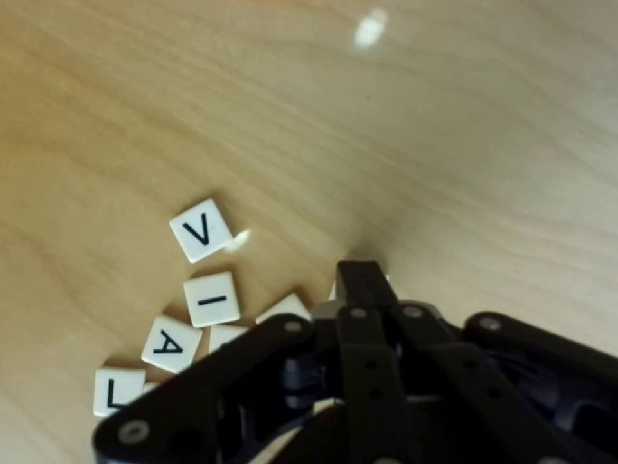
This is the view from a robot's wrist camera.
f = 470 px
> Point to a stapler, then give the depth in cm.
stapler not found
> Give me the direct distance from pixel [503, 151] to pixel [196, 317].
13.1 centimetres
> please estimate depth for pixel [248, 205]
18.0 centimetres
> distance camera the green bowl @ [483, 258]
not in the image
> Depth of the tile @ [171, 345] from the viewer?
17.5 centimetres
